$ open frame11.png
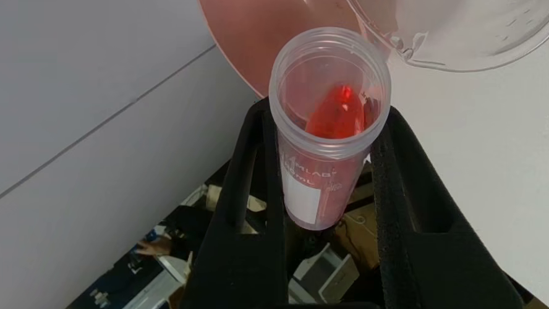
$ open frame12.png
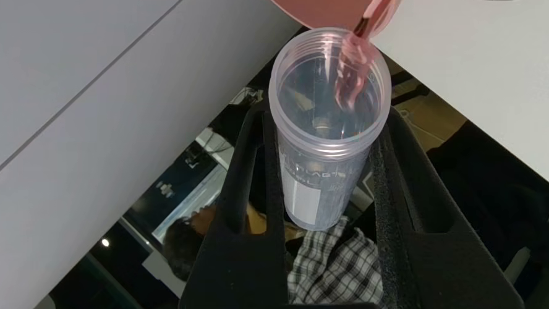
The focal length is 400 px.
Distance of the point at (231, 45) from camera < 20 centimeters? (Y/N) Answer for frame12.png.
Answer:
N
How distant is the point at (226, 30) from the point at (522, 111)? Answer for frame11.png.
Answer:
It comes to 21.7 centimeters.
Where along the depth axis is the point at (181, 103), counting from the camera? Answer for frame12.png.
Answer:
Roughly 59.1 centimeters from the viewpoint.
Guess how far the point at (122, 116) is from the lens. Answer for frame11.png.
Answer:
42.6 centimeters or so.
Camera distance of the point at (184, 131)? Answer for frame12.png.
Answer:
The point at (184, 131) sits about 67.7 centimeters away.
